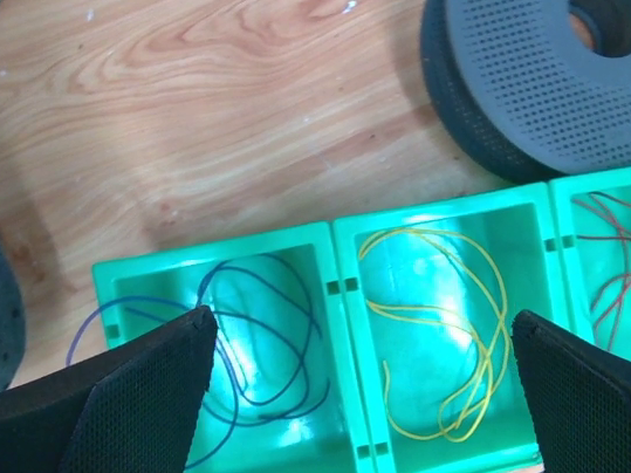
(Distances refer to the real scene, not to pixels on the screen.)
How distant is the point at (480,179) from the point at (427,329)?
Answer: 11 centimetres or so.
Roughly how far is the point at (616,122) from the point at (23,391) in the actual scene?
Answer: Best guess: 31 centimetres.
Between the point at (480,179) and the point at (616,122), what's closest to the camera?
Answer: Should be the point at (616,122).
How far away from the viewer does the point at (506,327) sit?
Answer: It's 33 centimetres away.
Camera distance of the point at (141,79)?
Answer: It's 34 centimetres away.
Which is closer: the point at (49,264), the point at (23,391)?
Answer: The point at (23,391) sits closer.
What's the distance to the point at (427,329) from the camera position?
Answer: The camera is 34 centimetres from the point at (427,329).
